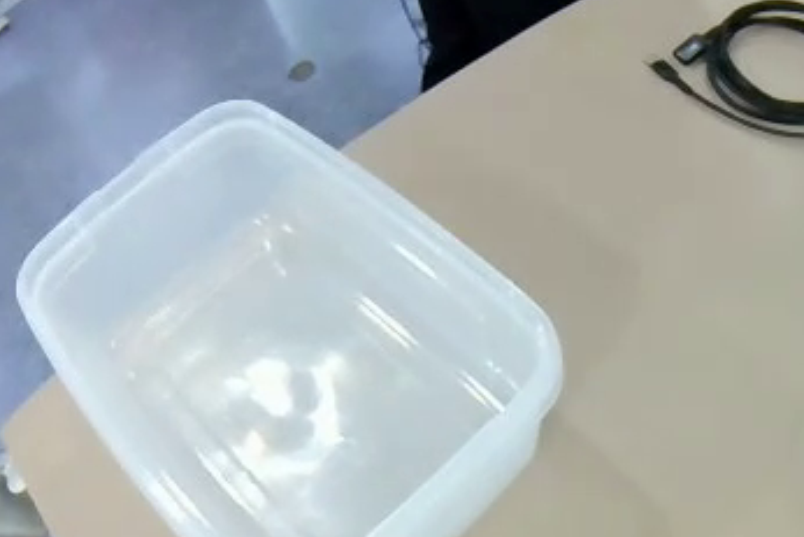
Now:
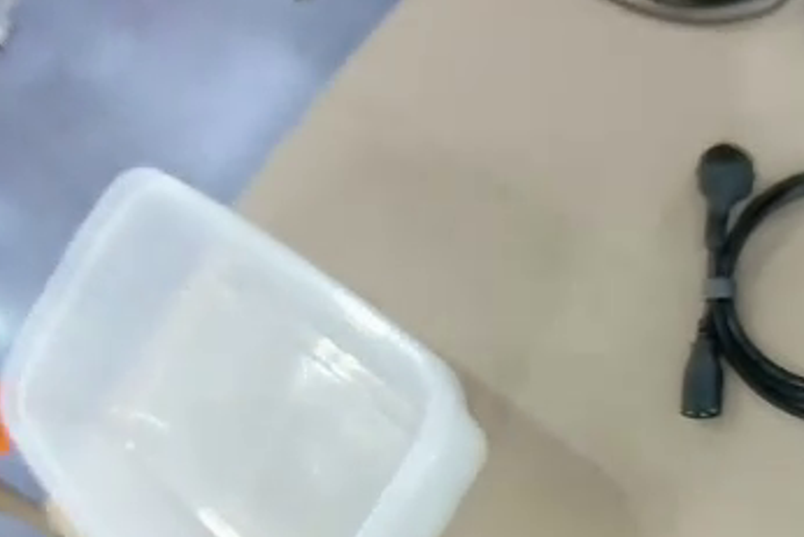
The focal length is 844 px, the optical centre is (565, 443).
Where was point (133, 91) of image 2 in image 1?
[110, 122]
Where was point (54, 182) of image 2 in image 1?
[8, 187]
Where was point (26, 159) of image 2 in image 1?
out of view
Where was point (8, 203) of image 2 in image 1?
out of view
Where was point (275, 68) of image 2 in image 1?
hidden
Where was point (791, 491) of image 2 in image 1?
out of view
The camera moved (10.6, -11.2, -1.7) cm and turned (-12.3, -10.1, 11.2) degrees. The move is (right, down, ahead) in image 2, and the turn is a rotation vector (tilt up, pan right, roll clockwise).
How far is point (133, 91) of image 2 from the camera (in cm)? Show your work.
Same point in image 1: (110, 122)
Lens distortion: too large to triangulate
Estimated depth ≈ 203.2 cm
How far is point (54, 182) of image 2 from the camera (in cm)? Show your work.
Same point in image 1: (8, 187)
Lens distortion: too large to triangulate
Estimated depth ≈ 205.7 cm
